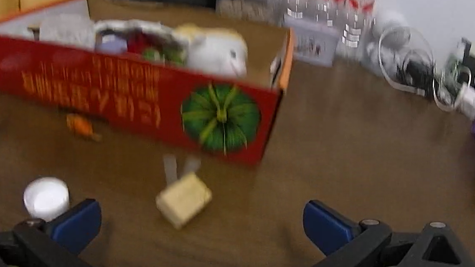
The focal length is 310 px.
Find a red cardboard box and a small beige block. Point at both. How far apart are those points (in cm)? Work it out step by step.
Red cardboard box: pixel (224, 118), depth ~ 22.7 cm
Small beige block: pixel (180, 201), depth ~ 18.6 cm
Offset in the image plane ~ 6.0 cm
Depth offset = 22.7 - 18.6 = 4.1 cm
Distance = sqrt(offset in the image plane**2 + depth offset**2) = sqrt(6.0**2 + 4.1**2) = 7.3 cm
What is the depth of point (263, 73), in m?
0.424
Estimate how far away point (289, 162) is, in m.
0.259
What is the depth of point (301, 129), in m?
0.312
